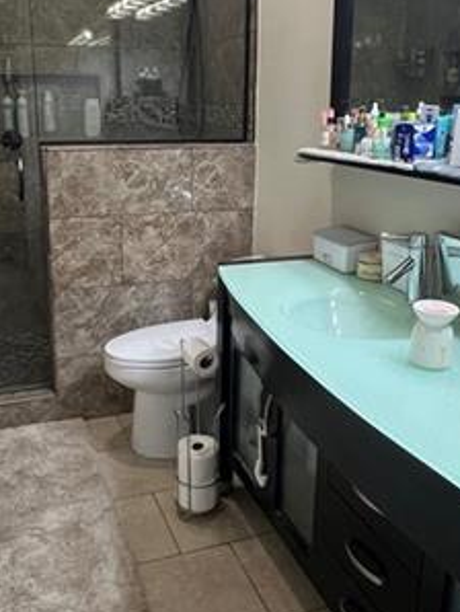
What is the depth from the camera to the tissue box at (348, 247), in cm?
201.2
